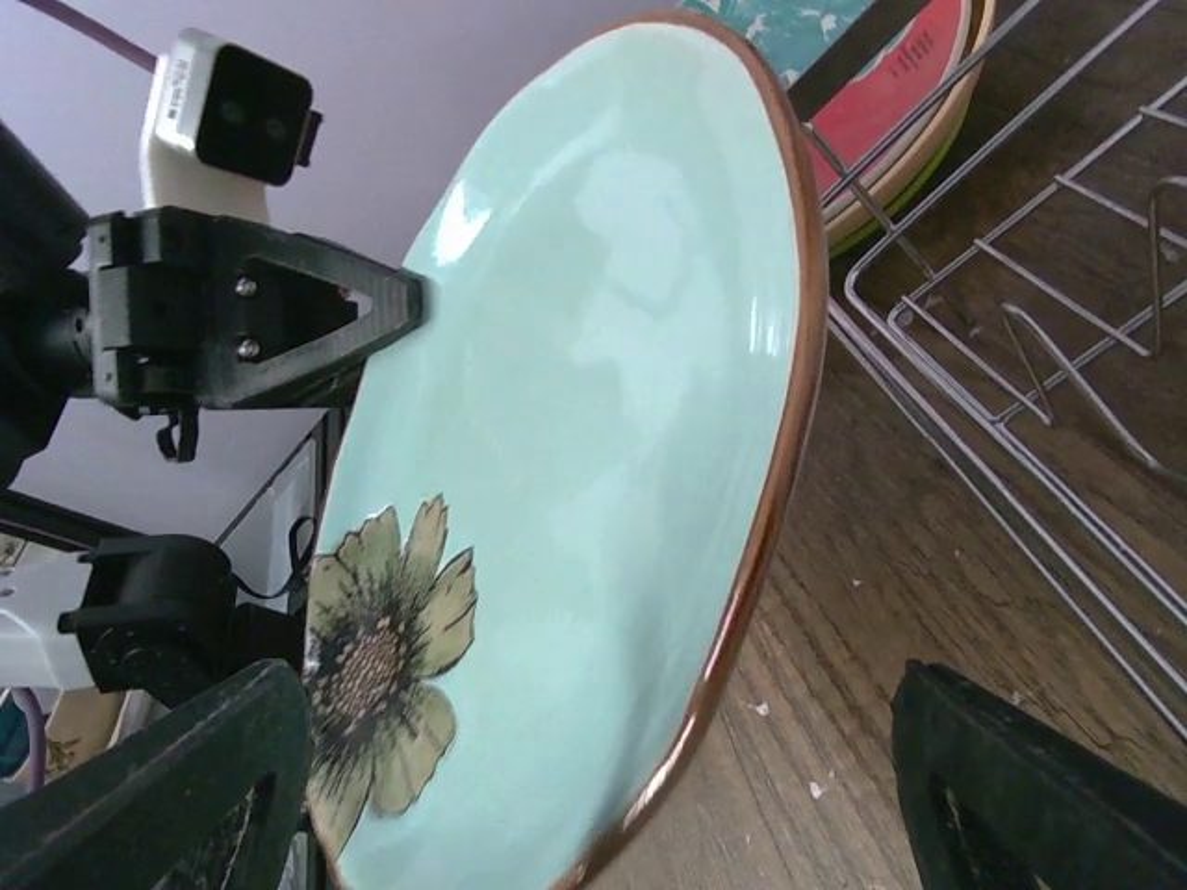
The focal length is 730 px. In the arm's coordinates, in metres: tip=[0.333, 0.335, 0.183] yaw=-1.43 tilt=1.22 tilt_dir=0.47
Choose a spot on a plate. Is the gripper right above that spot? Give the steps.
Plate: pixel (566, 464)
Where the gripper would land: (631, 717)
Offset right in the picture ≈ -0.025 m
Offset up in the picture ≈ 0.060 m
Picture right, in the arm's axes = (cos(yaw), sin(yaw)) = (cos(-1.43), sin(-1.43)) = (0.140, -0.990)
Picture up, in the arm's axes = (-sin(yaw), cos(yaw)) = (0.990, 0.140)
Move = offset right × picture right + offset up × picture up = -0.025 × (0.140, -0.990) + 0.060 × (0.990, 0.140) = (0.056, 0.033) m
Target = tip + move = (0.333, 0.335) + (0.056, 0.033) = (0.389, 0.368) m
Length of the move = √(0.056² + 0.033²) = 0.065 m
Lined up (within 0.02 m)? 0.065 ≥ 0.02, so no
